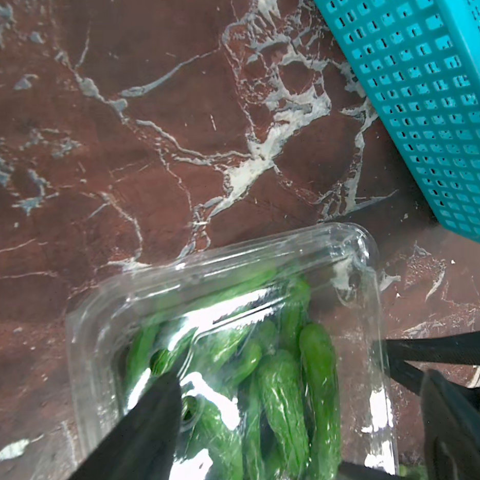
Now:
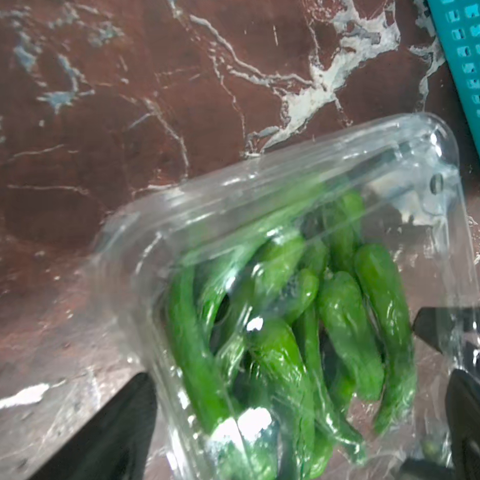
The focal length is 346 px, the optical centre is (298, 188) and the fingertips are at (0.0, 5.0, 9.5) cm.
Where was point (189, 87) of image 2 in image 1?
[139, 177]
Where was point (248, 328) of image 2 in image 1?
[193, 393]
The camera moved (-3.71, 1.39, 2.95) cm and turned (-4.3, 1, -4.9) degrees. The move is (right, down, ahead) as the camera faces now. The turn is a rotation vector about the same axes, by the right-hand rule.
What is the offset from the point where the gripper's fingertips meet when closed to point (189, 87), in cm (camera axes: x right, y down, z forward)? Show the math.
Match in image 1: (139, 177)
Lens distortion: small
Without the rotation = (139, 177) rotated by (4.3, -1, 4.9) degrees = (133, 137)
Disparity in x = 133 − 189 = -56 px
Pixels from centre = 133 − 298 = -165 px
Depth = (focal length × move right − pixels from centre × move ahead) / disparity = (346 × (-3.71) − (-165) × 2.95) / (-56) = (-1283.66 − (-486.75)) / (-56) = -796.91 / (-56) = 14.2 cm
Right of the camera ≈ -4.5 cm
Down from the camera ≈ -3.9 cm
From the fingertips = (right, down, depth) − fingertips = (-4.5, -3.9, 14.2) − (0.0, 5.0, 9.5) = (-4.5, -8.9, 4.7) cm
Between the fingers? no
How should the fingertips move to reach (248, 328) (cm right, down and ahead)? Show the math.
Match in image 1: (193, 393)
Lens distortion: small
Without the rotation = (193, 393) rotated by (4.3, -1, 4.9) degrees = (175, 351)
Disparity in x = 175 − 248 = -73 px
Pixels from centre = 175 − 298 = -123 px
Depth = (focal length × move right − pixels from centre × move ahead) / disparity = (346 × (-3.71) − (-123) × 2.95) / (-73) = (-1283.66 − (-362.85)) / (-73) = -920.81 / (-73) = 12.6 cm
Right of the camera ≈ -1.8 cm
Down from the camera ≈ 4.8 cm
From the fingertips = (right, down, depth) − fingertips = (-1.8, 4.8, 12.6) − (0.0, 5.0, 9.5) = (-1.8, -0.2, 3.1) cm
Between the fingers? no
